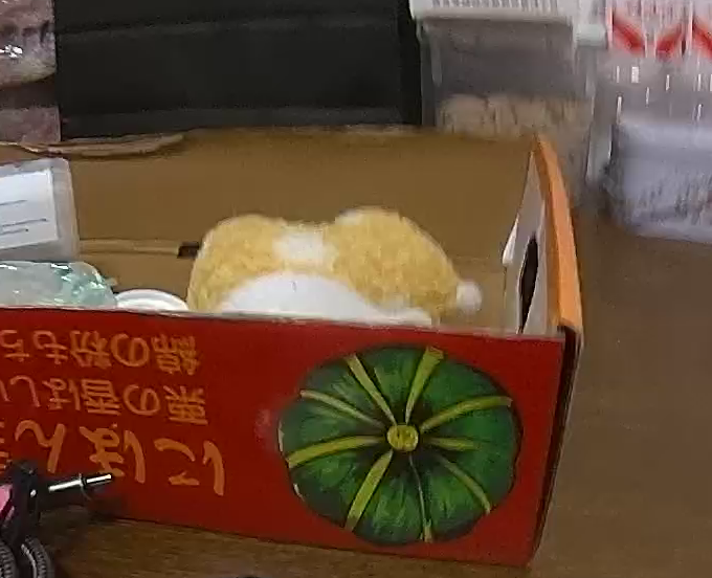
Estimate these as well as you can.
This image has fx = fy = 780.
Q: Given the spot at pixel (635, 59) and the spot at pixel (364, 226), return the one farther from the camera.
A: spot at pixel (635, 59)
Q: From this vantage point, how far off is the spot at pixel (86, 391) (inches)? Leave out the unit.
A: 7.8
Q: Which has the lower depth value, the spot at pixel (624, 226) or the spot at pixel (53, 225)?
A: spot at pixel (53, 225)
Q: So how far is the spot at pixel (79, 430) from the spot at pixel (635, 59) (inches)? Leave out the unit.
A: 18.3
